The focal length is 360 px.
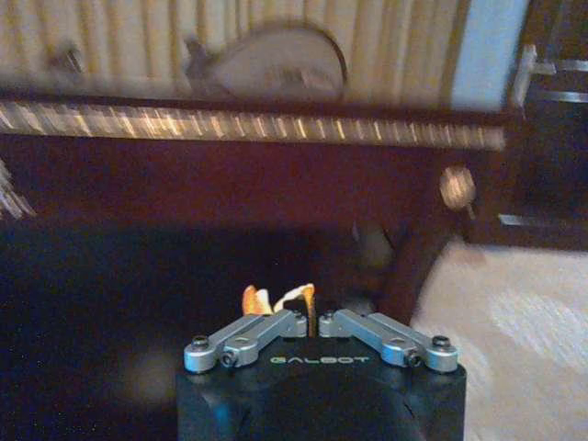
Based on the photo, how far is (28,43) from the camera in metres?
1.911

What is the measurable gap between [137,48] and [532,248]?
2.392 meters

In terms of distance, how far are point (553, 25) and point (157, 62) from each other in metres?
1.941

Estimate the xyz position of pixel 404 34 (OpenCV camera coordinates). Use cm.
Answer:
(68.5, -113.8, 215.0)

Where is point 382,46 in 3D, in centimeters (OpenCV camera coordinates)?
(56.1, -108.1, 218.5)

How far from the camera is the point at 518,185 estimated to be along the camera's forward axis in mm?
1755

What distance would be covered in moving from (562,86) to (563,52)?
13.7 cm

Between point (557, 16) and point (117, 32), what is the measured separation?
6.897 ft

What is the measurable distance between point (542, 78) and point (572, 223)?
754 millimetres

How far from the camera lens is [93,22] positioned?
1.917 meters

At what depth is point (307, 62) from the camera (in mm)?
1597

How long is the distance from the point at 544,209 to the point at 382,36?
1334 millimetres

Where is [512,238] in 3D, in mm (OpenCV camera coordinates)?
(1139, 79, 1839)

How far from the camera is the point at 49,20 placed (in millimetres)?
1892

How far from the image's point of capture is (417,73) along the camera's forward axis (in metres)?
2.258

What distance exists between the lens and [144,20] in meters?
1.962

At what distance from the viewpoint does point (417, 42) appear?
2.168 metres

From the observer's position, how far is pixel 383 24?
2129 millimetres
